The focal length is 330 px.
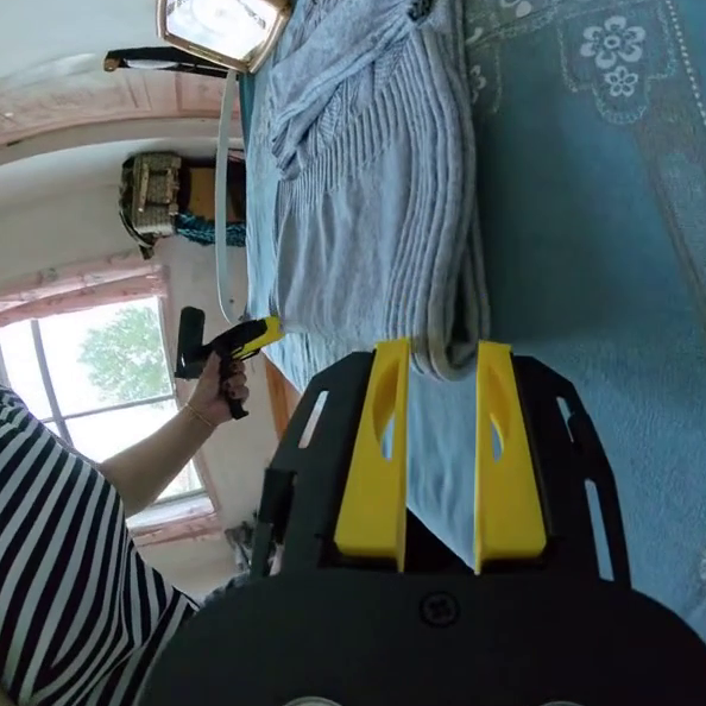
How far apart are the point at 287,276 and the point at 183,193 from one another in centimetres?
203.1

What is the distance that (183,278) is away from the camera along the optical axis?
2.81m

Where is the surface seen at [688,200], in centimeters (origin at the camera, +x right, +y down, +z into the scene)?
(13.0, -6.5, 7.8)

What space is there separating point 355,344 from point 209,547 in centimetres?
406.7

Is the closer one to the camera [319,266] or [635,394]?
[635,394]

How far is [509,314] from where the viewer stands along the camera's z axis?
7.11 inches

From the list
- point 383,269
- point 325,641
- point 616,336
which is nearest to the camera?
point 325,641

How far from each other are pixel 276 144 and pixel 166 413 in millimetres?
3419

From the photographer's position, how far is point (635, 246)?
0.345 feet

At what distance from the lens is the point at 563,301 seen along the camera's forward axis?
0.14 m

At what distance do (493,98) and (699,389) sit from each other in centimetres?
20.3

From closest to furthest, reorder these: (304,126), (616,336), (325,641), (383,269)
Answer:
(325,641) → (616,336) → (383,269) → (304,126)

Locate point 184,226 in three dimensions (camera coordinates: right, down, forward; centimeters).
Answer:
(-121.0, -85.0, 214.3)

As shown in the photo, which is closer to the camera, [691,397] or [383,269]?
[691,397]

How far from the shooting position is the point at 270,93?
66.3 centimetres

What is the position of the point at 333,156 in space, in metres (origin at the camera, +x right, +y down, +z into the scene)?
(-0.034, -0.230, 0.361)

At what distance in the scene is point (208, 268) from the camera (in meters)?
2.88

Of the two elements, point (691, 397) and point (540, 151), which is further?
point (540, 151)

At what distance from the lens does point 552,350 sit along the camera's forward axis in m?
0.16

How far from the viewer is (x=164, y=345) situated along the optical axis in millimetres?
2965

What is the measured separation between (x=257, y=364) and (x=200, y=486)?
167.0 centimetres

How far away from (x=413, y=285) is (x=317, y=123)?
352 mm

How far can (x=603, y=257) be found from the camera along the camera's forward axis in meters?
0.12
